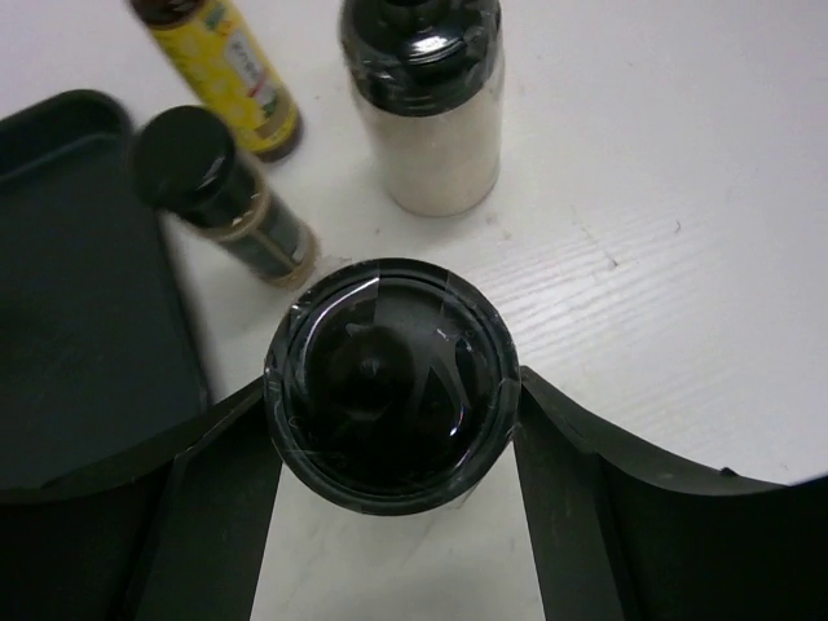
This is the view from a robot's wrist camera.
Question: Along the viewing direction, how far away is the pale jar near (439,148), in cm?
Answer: Estimated at 20.9 centimetres.

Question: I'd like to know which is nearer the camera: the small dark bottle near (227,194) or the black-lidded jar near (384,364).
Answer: The black-lidded jar is closer.

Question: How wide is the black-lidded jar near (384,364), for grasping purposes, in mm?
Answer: Around 61 millimetres, I'd say.

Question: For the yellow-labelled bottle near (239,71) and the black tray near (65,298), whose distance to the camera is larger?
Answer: The black tray sits farther back.

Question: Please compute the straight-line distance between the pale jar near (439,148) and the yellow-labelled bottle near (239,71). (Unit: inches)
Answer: Around 4.0 inches, point to point.

